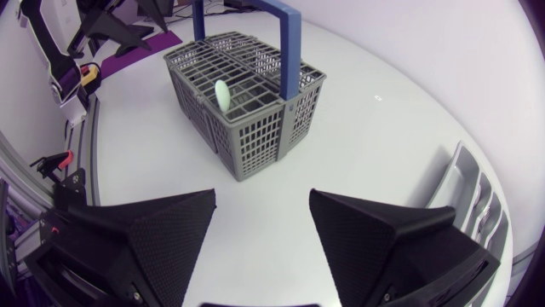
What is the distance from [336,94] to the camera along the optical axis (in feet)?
1.33

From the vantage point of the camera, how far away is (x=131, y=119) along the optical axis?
0.34 metres

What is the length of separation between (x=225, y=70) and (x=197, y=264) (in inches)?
9.72

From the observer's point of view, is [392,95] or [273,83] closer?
[273,83]

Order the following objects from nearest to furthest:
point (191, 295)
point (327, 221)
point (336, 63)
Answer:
point (327, 221) < point (191, 295) < point (336, 63)

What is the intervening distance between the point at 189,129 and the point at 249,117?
0.623ft

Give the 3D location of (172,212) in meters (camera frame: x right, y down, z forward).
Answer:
(-0.035, 0.026, 0.065)

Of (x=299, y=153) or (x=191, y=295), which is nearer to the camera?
(x=191, y=295)

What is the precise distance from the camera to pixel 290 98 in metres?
0.20

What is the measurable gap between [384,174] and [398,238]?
0.951 feet

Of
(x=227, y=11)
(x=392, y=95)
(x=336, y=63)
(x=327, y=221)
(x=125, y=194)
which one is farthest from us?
(x=227, y=11)

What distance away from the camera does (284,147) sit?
26.7cm

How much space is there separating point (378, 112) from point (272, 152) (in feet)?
0.91

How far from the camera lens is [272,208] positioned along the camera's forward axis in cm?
24.4

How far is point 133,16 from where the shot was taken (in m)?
1.17

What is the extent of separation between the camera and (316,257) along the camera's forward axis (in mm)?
202

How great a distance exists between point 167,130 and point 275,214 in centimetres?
24.2

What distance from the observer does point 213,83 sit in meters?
0.21

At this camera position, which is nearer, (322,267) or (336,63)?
(322,267)

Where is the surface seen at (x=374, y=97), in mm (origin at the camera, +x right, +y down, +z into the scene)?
(266, -112, 409)

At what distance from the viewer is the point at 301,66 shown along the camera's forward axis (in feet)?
0.79

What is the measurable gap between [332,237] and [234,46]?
11.52 inches

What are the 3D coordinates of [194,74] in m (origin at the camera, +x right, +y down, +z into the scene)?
(-0.089, -0.088, 0.225)
